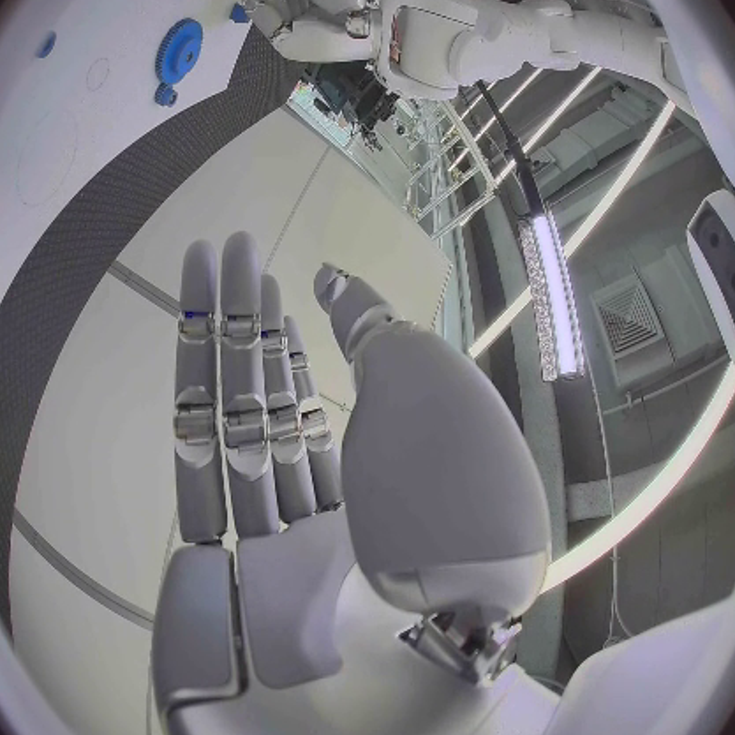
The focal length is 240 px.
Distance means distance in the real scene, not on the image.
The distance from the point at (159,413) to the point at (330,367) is 1039 mm.
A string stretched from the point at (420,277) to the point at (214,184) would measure 1396 mm.
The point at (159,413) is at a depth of 1006 mm.
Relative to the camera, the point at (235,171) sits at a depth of 1050 mm.
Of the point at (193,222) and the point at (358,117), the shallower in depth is the point at (193,222).
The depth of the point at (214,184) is 1015 mm.
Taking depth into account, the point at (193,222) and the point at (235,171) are 331 mm apart.
